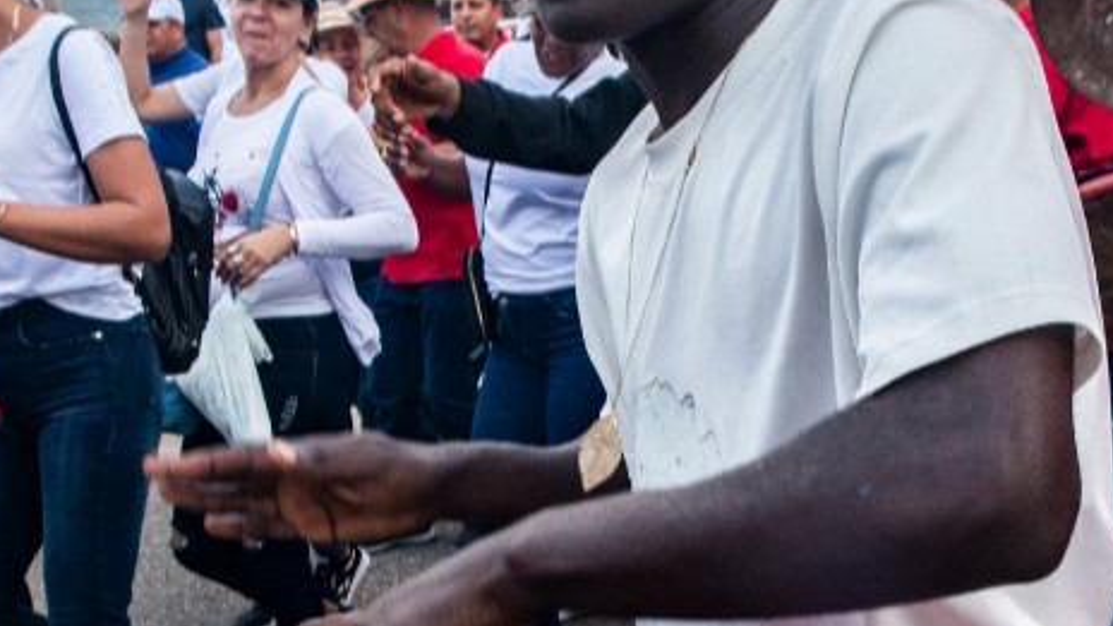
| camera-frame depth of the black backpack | 7.9 ft |
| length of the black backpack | 1.6 ft |
